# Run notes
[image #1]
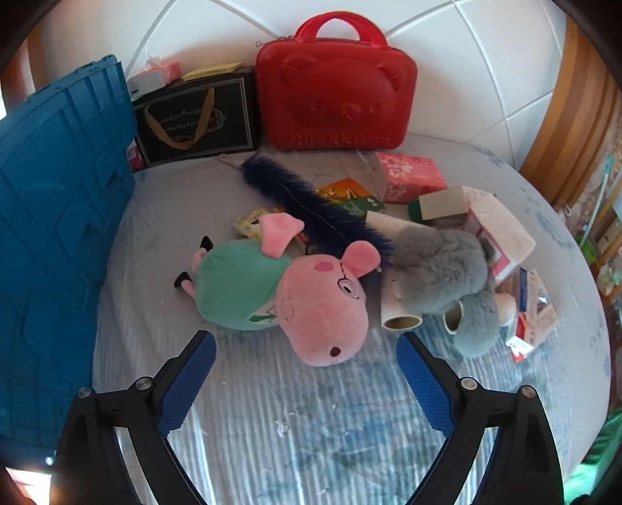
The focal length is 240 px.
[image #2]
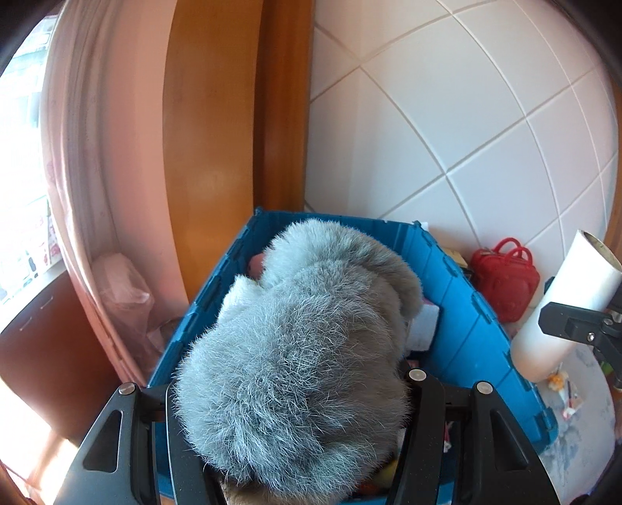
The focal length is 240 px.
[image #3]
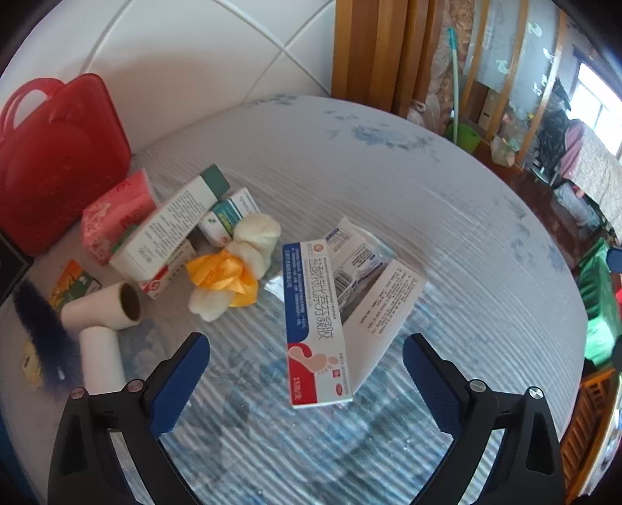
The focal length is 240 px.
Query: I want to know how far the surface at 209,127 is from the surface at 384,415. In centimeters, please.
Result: 57.6
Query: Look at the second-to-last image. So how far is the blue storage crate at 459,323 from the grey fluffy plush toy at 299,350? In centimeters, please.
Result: 37.5
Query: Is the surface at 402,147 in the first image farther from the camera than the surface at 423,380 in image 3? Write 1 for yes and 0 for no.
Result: 1
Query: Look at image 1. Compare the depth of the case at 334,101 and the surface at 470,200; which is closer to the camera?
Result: surface at 470,200
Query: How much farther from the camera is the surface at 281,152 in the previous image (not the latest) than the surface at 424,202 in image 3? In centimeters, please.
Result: 27.9
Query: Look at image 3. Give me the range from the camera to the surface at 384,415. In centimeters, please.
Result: 16.4
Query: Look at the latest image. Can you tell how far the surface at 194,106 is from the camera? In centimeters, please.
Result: 42.8
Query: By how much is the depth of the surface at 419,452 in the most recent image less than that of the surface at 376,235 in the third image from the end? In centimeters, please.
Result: 12.9
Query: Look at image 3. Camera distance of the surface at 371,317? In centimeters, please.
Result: 18.9
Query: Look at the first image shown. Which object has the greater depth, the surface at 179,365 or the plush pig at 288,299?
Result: plush pig at 288,299
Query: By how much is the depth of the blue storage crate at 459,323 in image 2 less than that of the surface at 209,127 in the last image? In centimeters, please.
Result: 10.6
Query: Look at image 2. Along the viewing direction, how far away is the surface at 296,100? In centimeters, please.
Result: 49.7
